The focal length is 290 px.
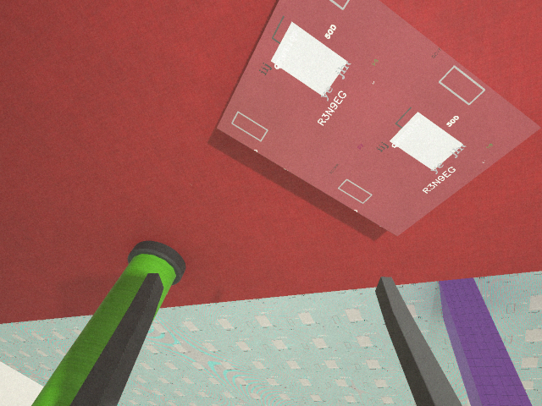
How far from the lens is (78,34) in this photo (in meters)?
0.286

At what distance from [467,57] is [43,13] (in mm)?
386

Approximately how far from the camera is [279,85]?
25.2 cm

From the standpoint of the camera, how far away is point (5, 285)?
63.3 centimetres

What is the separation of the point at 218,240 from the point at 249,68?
25.7 cm

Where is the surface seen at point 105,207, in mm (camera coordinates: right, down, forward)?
(-242, 7, 430)

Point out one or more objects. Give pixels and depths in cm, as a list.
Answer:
- book [368, 110]: 25.2 cm

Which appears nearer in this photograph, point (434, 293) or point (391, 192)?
point (391, 192)

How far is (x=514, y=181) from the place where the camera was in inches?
11.89

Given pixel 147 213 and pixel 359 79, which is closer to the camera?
pixel 359 79

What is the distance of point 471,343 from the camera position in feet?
3.780

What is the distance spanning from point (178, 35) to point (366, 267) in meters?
0.359

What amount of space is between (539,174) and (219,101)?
33.0 centimetres

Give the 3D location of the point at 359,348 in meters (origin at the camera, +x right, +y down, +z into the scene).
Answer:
(0.586, 0.961, 1.949)

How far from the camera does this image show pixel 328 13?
8.49 inches

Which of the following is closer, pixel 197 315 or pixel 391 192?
pixel 391 192

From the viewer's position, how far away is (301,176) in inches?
11.96

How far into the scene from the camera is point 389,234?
0.372 meters
